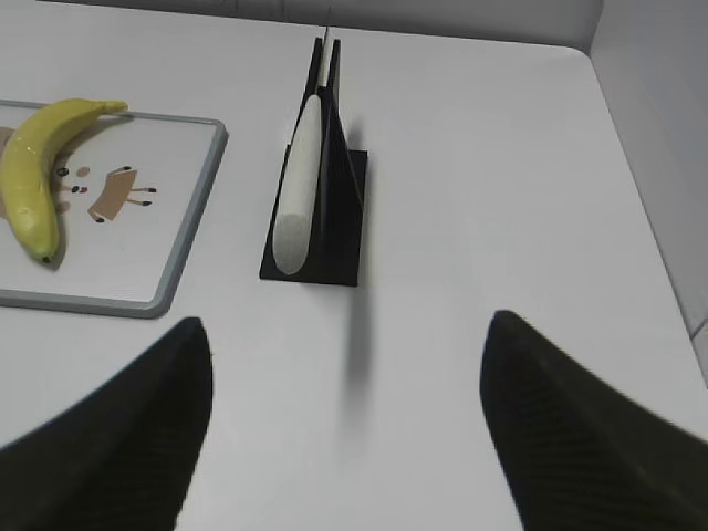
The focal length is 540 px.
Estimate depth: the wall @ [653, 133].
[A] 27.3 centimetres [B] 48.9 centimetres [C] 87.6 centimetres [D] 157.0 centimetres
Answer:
B
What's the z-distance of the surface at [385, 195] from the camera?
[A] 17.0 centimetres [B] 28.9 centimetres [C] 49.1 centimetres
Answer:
C
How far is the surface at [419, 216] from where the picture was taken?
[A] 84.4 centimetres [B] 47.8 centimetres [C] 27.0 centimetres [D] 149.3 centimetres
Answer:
B
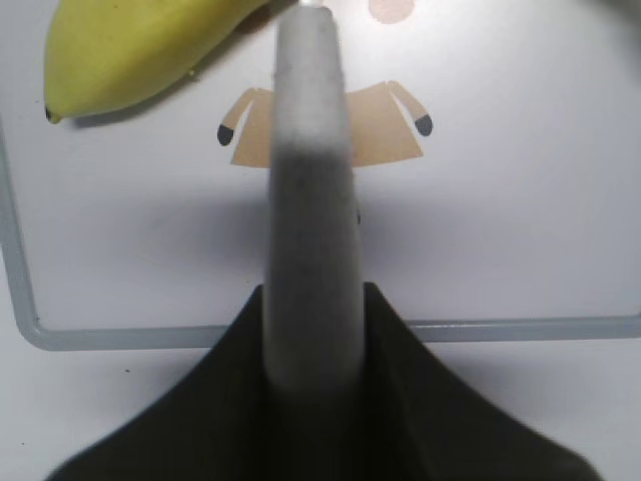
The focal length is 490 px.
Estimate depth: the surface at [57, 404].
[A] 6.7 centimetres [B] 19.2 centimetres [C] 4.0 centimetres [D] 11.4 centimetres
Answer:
B
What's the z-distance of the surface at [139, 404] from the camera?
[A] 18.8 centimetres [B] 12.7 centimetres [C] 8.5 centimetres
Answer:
A
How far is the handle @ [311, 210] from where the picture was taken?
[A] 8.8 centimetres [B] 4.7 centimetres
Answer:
A
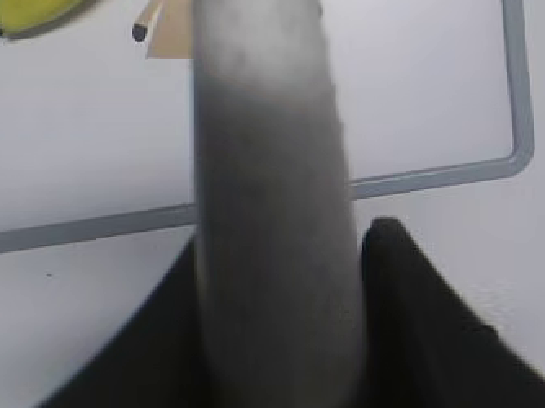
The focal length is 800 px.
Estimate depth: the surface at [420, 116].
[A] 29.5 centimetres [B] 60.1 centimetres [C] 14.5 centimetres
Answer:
A
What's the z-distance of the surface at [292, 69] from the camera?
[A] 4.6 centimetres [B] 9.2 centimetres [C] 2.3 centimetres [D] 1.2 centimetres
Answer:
B
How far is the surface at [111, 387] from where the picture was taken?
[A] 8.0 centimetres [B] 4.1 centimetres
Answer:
A
